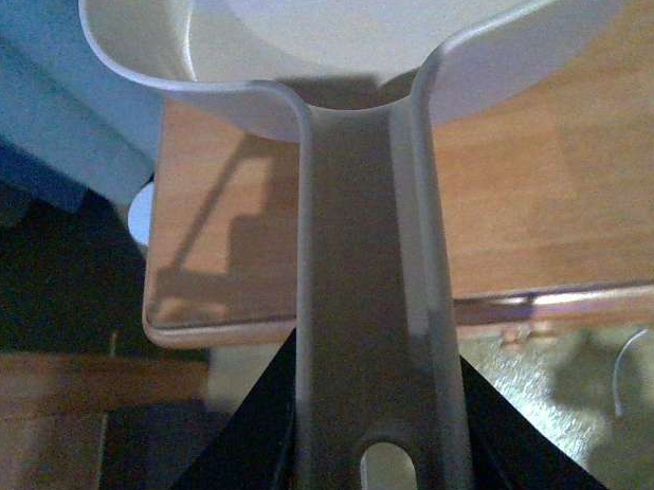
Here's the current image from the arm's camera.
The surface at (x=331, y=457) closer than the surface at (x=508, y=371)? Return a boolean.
true
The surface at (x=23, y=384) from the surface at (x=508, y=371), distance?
~613 millimetres
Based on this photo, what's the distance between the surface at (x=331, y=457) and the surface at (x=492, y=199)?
~156 millimetres
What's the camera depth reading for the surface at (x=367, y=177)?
~97 millimetres
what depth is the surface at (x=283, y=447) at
~65 millimetres
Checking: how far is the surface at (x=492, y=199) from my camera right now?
~196 millimetres
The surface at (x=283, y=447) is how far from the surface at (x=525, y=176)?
~175 millimetres
